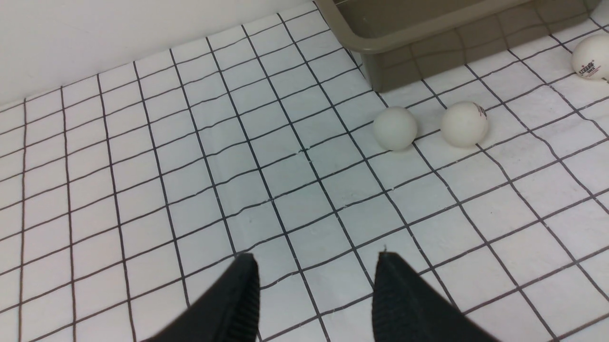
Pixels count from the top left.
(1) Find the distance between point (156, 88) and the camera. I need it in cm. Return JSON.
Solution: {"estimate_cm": 52.2}
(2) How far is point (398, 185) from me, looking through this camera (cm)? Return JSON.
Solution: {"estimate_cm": 38.8}
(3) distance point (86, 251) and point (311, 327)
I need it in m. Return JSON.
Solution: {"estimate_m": 0.228}
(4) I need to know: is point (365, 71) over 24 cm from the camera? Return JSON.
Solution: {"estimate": true}
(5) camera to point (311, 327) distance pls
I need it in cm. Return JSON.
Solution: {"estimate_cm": 32.8}
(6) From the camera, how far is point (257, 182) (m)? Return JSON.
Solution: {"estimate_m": 0.416}
